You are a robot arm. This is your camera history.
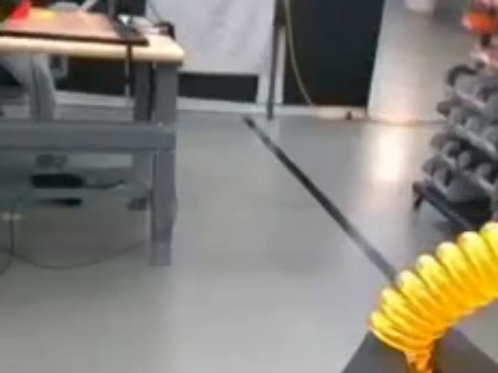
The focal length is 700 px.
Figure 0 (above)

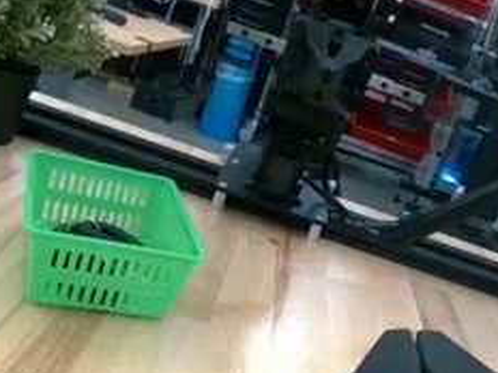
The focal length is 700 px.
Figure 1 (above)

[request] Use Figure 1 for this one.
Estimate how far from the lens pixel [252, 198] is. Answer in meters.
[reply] 0.76 metres, roughly.
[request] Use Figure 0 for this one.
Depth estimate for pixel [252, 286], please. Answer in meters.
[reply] Pixel [252, 286] sits about 2.69 metres away.
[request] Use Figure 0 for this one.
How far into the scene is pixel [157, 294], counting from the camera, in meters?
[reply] That's 2.57 metres.
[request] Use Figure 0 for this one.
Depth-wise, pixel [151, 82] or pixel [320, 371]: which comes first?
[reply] That would be pixel [320, 371].
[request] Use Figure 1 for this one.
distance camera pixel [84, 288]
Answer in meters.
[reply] Pixel [84, 288] sits about 0.47 metres away.
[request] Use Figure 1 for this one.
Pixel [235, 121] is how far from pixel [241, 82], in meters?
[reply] I'd say 0.24 metres.
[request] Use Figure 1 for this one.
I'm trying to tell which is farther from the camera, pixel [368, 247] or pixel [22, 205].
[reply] Pixel [368, 247] is the farther one.
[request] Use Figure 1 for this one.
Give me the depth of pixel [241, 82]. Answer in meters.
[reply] 4.32 metres, roughly.
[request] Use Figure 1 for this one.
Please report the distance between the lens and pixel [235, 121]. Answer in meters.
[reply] I'd estimate 4.40 metres.
